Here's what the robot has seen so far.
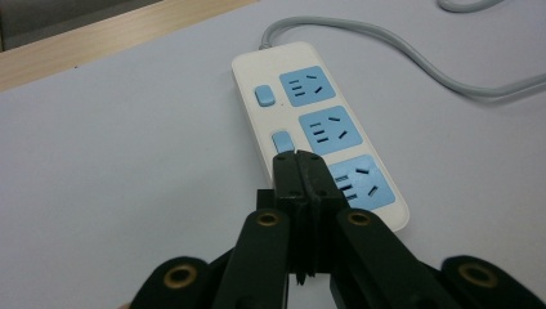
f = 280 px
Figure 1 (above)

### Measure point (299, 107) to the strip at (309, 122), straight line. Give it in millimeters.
15 mm

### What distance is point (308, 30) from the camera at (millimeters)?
290 mm

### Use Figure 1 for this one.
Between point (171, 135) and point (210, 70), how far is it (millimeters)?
78 mm

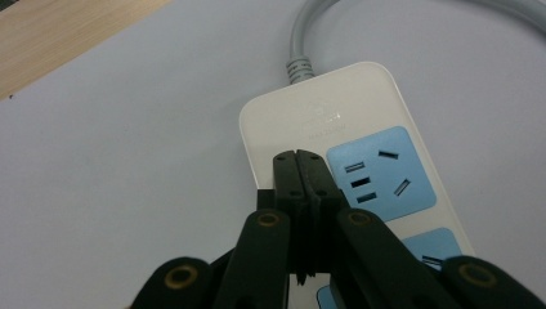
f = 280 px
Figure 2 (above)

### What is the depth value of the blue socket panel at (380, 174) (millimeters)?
111 mm

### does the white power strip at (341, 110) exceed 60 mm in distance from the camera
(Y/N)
Y

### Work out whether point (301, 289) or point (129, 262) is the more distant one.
point (129, 262)

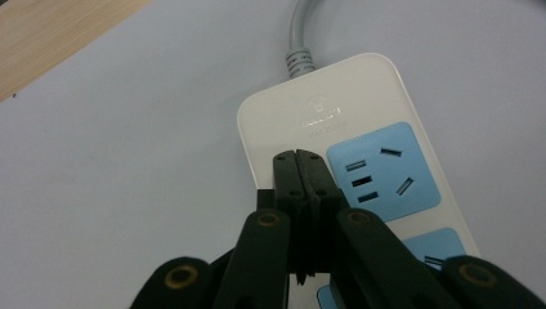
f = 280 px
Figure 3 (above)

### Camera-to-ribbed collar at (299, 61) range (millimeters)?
128 mm

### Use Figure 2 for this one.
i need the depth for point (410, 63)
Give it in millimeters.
152 mm

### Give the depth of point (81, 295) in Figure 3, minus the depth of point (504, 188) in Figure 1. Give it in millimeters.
-46 mm

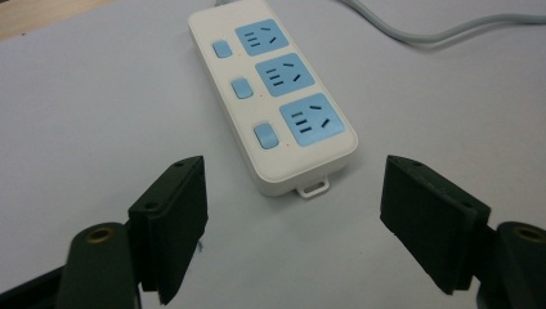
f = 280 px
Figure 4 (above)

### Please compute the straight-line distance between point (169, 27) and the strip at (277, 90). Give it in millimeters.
146 mm

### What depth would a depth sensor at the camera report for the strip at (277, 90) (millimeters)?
196 mm

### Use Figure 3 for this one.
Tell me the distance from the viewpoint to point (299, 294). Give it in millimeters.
99 mm

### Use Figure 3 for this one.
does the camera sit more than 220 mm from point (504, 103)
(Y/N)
N

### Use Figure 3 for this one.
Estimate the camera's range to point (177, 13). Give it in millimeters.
169 mm

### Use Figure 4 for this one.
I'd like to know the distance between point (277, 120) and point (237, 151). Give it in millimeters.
41 mm

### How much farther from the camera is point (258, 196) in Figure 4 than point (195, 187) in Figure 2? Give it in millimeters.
41 mm

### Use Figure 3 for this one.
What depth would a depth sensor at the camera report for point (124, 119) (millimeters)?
163 mm

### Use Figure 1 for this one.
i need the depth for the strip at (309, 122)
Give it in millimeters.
191 mm

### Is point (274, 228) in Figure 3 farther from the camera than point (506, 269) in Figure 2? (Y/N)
N

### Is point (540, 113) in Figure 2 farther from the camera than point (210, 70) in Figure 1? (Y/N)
N

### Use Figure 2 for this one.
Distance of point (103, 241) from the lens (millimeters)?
149 mm

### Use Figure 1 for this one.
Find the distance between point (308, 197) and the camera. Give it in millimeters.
83 mm

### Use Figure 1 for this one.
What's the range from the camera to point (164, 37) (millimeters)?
286 mm

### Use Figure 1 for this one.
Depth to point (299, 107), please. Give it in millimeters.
199 mm

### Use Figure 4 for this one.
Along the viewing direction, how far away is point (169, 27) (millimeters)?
266 mm

